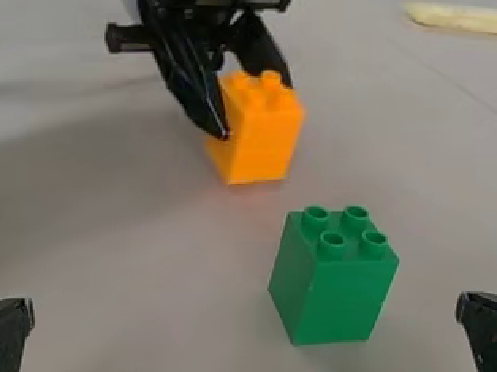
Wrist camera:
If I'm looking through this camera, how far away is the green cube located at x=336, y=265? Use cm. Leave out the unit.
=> 20.7
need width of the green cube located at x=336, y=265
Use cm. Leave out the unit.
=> 4.7
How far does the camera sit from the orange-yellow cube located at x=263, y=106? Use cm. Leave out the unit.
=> 28.6
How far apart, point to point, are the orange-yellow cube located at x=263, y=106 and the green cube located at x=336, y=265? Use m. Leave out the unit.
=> 0.108
